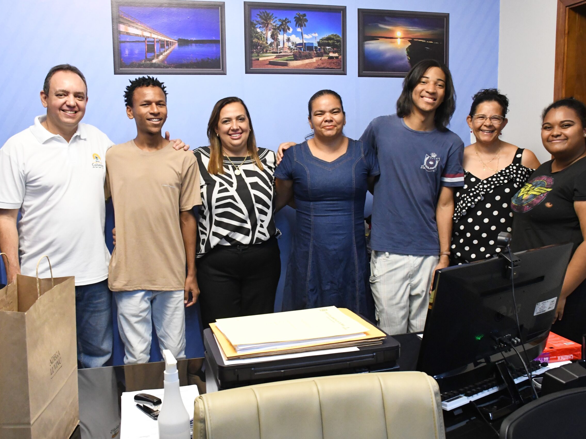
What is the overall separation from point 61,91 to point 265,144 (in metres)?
1.13

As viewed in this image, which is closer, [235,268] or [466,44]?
[235,268]

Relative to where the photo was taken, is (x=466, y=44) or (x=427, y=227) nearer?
(x=427, y=227)

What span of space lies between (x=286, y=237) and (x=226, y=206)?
2.29 ft

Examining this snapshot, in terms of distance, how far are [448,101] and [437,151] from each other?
0.25m

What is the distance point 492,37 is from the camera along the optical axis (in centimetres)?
312

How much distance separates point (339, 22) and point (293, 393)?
8.26ft

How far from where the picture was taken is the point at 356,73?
295 centimetres

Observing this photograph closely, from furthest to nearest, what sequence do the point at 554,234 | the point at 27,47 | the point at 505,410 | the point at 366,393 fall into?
1. the point at 27,47
2. the point at 554,234
3. the point at 505,410
4. the point at 366,393

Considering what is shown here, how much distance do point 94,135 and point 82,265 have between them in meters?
0.63

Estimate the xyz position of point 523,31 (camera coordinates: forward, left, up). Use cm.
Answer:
(292, -140, 114)

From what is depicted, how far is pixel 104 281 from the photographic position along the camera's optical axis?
2350 mm

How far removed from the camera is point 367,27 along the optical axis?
2931 mm

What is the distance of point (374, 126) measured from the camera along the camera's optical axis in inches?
97.0

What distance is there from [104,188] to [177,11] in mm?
1090

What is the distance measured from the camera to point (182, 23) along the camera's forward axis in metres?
2.70

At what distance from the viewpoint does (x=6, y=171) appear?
211cm

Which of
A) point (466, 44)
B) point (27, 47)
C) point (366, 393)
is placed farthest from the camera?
point (466, 44)

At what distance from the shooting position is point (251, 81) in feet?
9.22

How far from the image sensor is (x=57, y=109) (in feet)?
7.11

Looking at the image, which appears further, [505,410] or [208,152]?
[208,152]

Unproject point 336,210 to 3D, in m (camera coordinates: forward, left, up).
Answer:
(2.30, -0.21, 0.04)

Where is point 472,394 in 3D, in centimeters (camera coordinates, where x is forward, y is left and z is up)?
(119, -44, -43)
